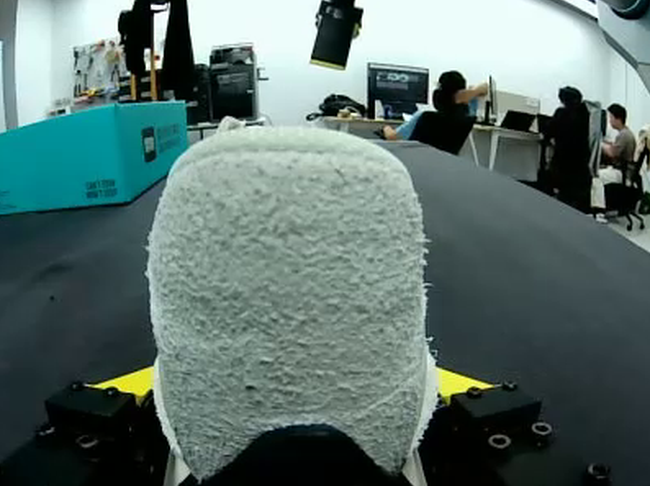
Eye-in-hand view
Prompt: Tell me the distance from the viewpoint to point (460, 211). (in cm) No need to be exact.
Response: 40

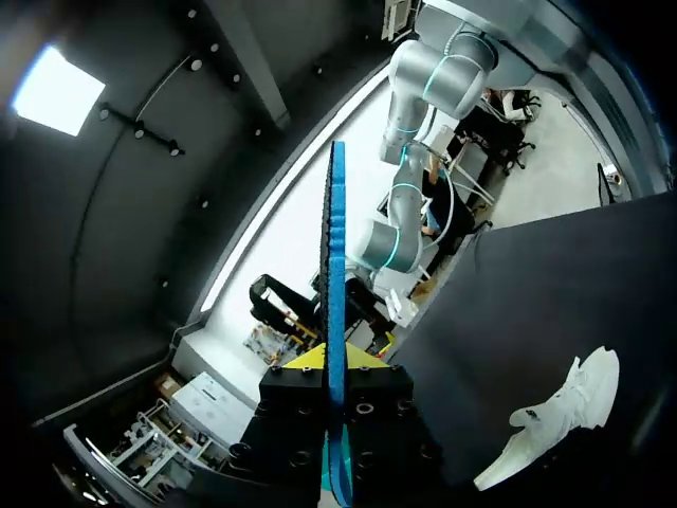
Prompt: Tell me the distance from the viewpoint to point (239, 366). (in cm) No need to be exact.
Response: 310

